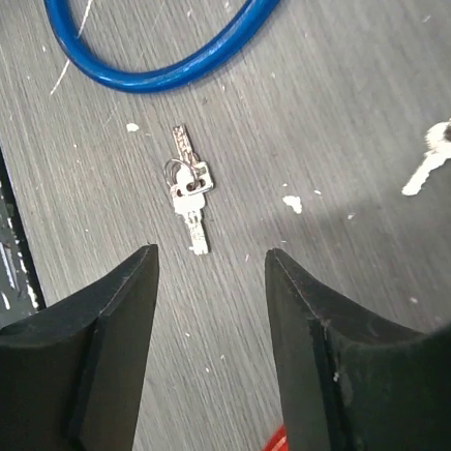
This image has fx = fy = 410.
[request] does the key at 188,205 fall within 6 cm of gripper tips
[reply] no
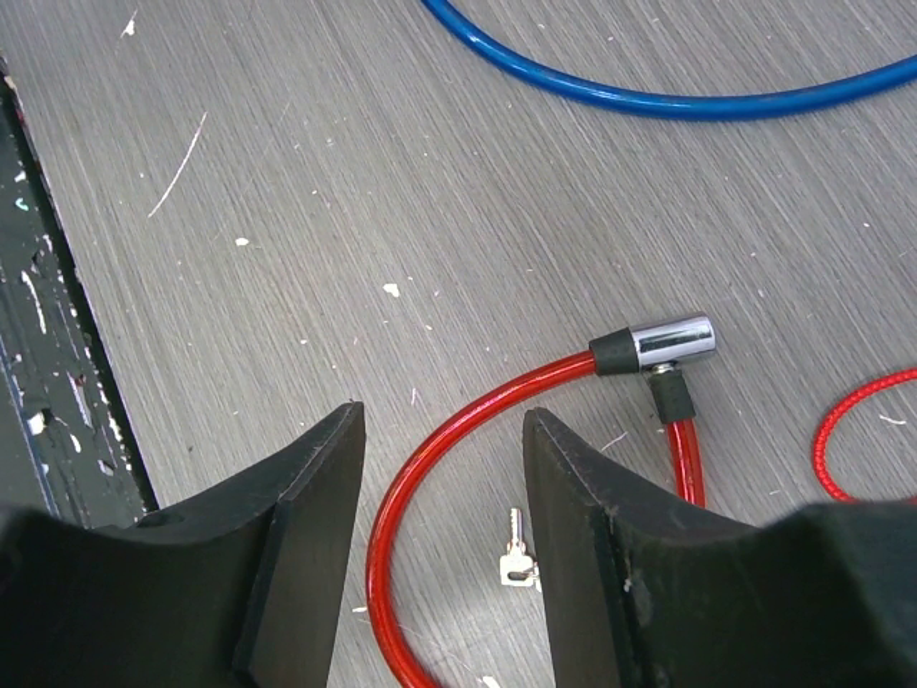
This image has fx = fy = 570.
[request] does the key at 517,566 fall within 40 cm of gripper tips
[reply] yes
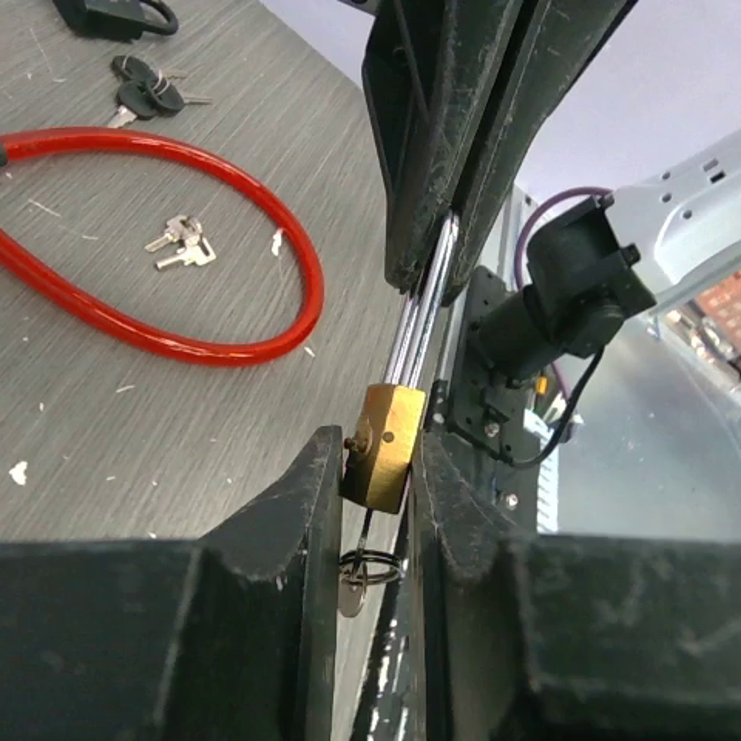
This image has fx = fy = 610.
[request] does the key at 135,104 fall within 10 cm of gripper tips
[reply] no
